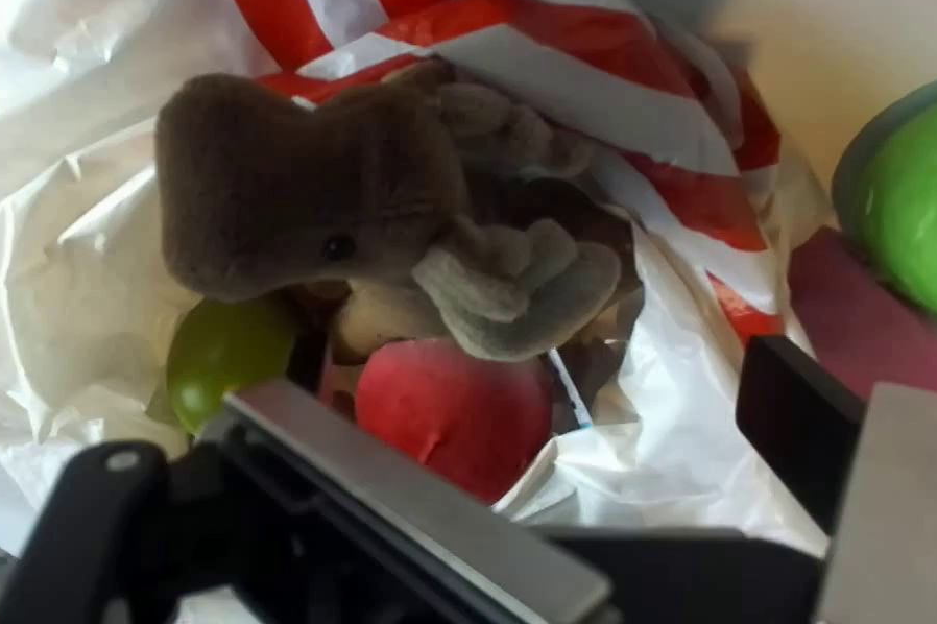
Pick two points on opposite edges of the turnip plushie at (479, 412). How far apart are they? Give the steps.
Physical span ≈ 7.0 cm
Opposite edges: (377, 350), (538, 448)
Span in pixels = sqrt((538 - 377)^2 + (448 - 350)^2) = 188 px
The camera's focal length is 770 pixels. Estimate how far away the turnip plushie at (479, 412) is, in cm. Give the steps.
Distance = focal length * physical span / span in pixels = 770 * 7.0 / 188 = 28.7 cm
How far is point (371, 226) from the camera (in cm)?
17.5
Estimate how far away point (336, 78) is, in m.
0.227
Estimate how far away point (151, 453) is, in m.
0.102
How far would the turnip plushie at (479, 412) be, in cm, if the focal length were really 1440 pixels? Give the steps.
Distance = focal length * physical span / span in pixels = 1440 * 7.0 / 188 = 53.6 cm
